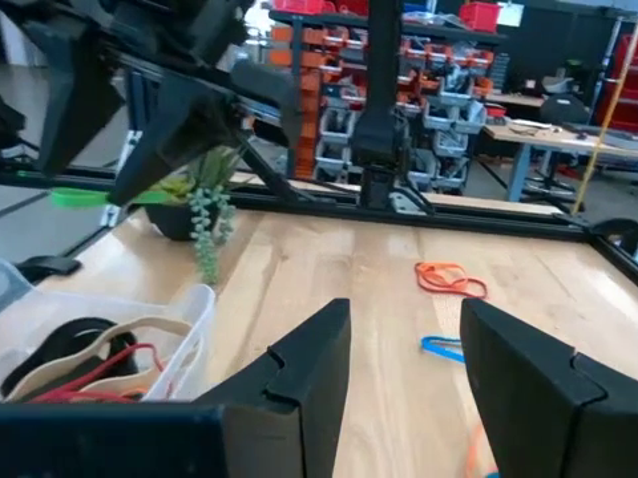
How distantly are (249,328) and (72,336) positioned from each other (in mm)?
141

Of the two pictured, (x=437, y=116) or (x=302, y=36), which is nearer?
(x=437, y=116)

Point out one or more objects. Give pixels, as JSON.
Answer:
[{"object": "green band", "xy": [75, 199]}]

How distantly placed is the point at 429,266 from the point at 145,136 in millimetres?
403

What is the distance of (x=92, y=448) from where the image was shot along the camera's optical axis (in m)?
0.038

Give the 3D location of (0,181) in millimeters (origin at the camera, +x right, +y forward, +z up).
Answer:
(-483, 706, 88)

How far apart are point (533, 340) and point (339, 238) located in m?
0.539

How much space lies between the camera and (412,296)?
1.586ft

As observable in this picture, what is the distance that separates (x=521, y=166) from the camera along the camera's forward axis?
2275 mm

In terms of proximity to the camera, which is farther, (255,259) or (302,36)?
(302,36)

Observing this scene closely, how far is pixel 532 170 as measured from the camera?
11.420 ft

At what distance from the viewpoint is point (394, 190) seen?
0.693 meters

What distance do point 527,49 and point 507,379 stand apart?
4053 millimetres

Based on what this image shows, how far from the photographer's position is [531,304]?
482mm

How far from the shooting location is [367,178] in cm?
67.6

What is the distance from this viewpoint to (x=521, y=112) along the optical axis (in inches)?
130.81

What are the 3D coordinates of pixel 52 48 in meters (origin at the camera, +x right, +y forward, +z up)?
(-0.141, 0.244, 0.102)

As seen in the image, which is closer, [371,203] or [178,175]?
[178,175]
